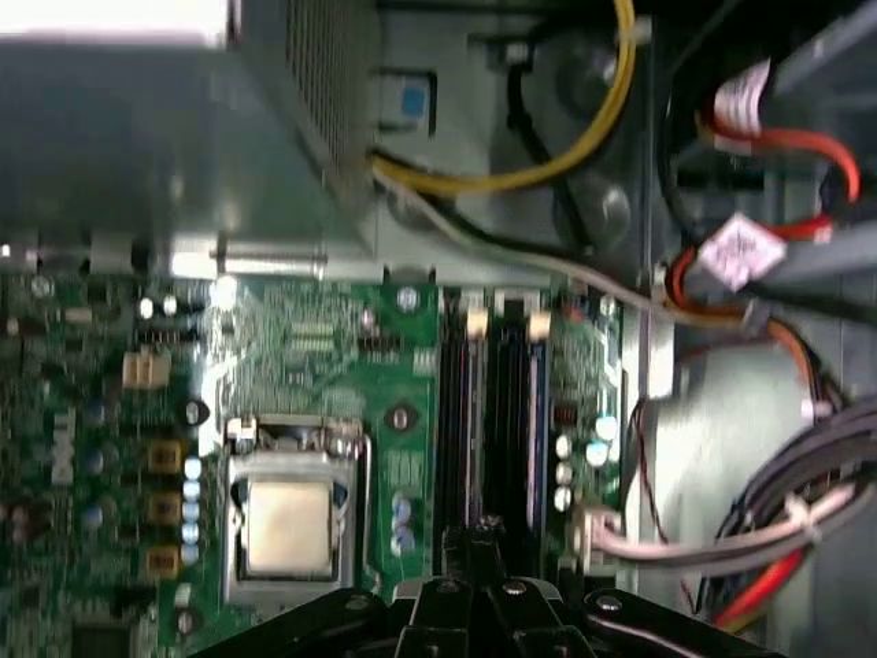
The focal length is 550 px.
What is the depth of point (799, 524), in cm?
14.2
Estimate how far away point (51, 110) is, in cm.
7.6
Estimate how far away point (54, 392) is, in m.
0.195
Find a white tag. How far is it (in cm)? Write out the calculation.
Location: (742, 252)
Edges: (719, 228), (763, 273)
Size in the image = √((763 - 719)² + (273 - 228)²) = 63 px
Actual size ≈ 1.5 cm
Distance from the camera = focal length · actual size / size in the image = 550 · 1.5 / 63 = 13.1 cm
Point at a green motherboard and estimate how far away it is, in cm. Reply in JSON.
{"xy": [184, 417], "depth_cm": 19.5}
